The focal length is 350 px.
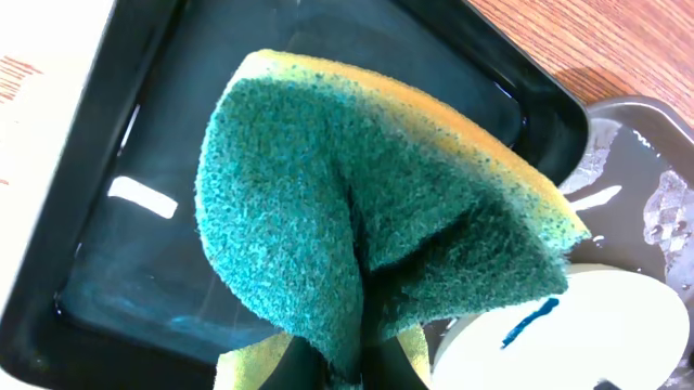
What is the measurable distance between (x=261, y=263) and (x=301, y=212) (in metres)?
0.014

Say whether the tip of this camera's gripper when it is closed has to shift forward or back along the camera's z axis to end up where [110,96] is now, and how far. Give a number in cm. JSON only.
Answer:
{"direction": "forward", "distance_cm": 4.7}

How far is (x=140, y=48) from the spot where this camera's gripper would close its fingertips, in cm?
13.3

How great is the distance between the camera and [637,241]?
22.9 centimetres

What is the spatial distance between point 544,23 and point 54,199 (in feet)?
0.773

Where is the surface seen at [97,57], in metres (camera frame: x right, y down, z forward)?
(-0.087, -0.048, 0.122)

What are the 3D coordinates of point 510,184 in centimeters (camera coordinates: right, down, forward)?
(3.0, -0.2, 6.3)

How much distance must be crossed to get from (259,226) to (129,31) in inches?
4.36

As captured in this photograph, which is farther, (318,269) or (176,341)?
(176,341)

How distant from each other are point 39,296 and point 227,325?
0.102 meters

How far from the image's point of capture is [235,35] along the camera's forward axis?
156 mm

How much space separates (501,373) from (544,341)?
1.64 inches

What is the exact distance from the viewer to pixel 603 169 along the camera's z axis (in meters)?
0.203

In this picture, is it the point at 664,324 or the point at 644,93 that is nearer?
the point at 644,93

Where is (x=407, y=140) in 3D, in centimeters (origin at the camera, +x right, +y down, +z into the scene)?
(1.1, -1.0, 6.4)

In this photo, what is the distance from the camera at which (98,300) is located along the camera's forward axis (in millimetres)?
212

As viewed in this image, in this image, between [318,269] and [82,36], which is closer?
[318,269]

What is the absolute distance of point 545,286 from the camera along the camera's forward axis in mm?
67

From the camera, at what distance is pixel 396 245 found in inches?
2.77

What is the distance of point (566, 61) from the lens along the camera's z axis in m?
0.174

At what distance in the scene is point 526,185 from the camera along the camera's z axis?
6.4 cm

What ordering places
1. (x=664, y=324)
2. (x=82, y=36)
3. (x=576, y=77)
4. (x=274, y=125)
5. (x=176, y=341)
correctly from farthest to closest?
1. (x=664, y=324)
2. (x=176, y=341)
3. (x=576, y=77)
4. (x=82, y=36)
5. (x=274, y=125)

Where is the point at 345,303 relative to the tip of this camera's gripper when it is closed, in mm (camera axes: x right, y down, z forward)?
(1, -13, -26)

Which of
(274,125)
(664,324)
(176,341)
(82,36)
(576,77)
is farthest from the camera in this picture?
(664,324)

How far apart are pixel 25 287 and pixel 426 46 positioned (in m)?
0.226

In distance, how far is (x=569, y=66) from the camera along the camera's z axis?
17.6cm

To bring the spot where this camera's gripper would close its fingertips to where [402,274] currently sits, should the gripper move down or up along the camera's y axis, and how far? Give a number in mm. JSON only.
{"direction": "up", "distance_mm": 18}
